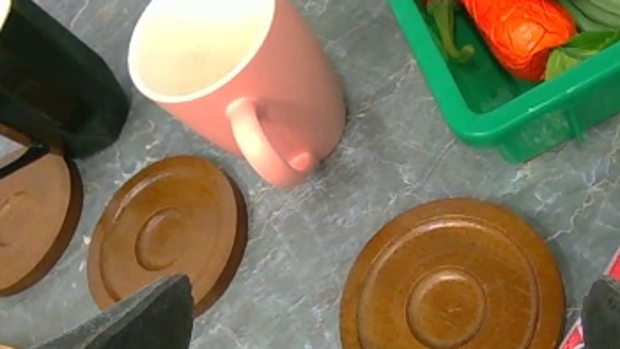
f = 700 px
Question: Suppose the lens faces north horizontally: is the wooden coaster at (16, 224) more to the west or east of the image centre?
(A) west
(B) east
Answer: (A)

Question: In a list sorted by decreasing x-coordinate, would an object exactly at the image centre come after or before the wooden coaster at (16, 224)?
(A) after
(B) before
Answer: (B)

